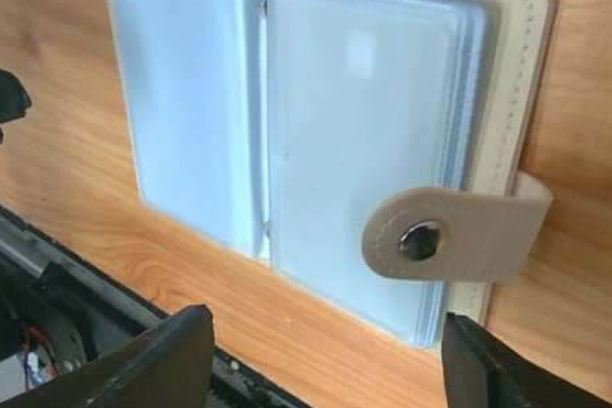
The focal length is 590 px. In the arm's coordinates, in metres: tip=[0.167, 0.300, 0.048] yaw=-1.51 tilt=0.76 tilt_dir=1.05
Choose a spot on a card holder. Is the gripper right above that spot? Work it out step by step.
Card holder: pixel (308, 79)
Where the gripper would land: (390, 275)
Error right in the image ≈ -0.027 m
Error up in the image ≈ 0.053 m
Image right, in the arm's axes = (cos(yaw), sin(yaw)) = (cos(-1.51), sin(-1.51)) = (0.061, -0.998)
Image up, in the arm's axes = (-sin(yaw), cos(yaw)) = (0.998, 0.061)
Move = error right × image right + error up × image up = -0.027 × (0.061, -0.998) + 0.053 × (0.998, 0.061) = (0.051, 0.030) m
New position = tip + move = (0.167, 0.300) + (0.051, 0.030) = (0.218, 0.330) m
Distance to move = √(0.051² + 0.030²) = 0.059 m
Lined up (within 0.02 m)? 0.059 ≥ 0.02, so no
